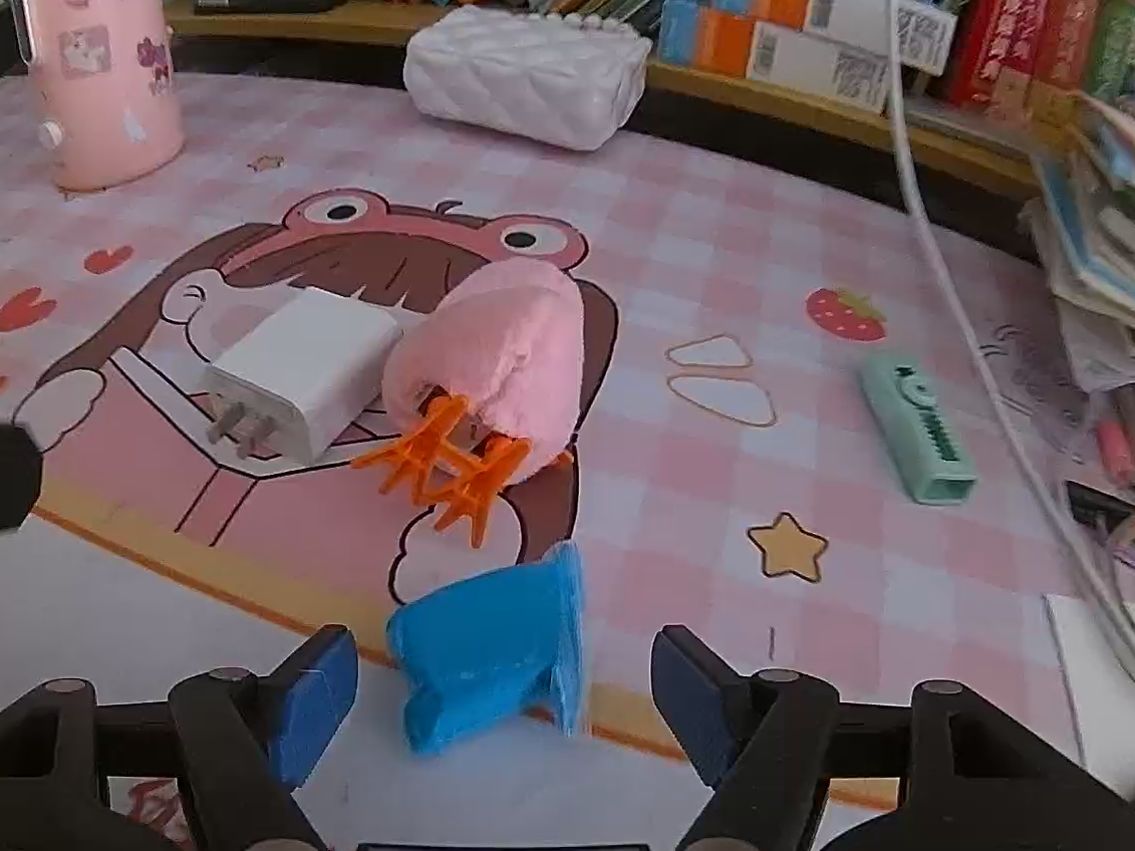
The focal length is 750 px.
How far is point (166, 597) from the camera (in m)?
0.187
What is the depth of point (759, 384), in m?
0.258
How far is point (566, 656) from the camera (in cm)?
14.0
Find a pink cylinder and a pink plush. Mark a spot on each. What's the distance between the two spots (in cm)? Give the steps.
Pink cylinder: at (88, 10), depth ≈ 28.2 cm
Pink plush: at (502, 340), depth ≈ 17.8 cm
Gap in the image plane ≈ 28.5 cm
Depth gap = 28.2 - 17.8 = 10.4 cm
Distance = √(gap in the image plane² + depth gap²) = √(28.5² + 10.4²) = 30.3 cm
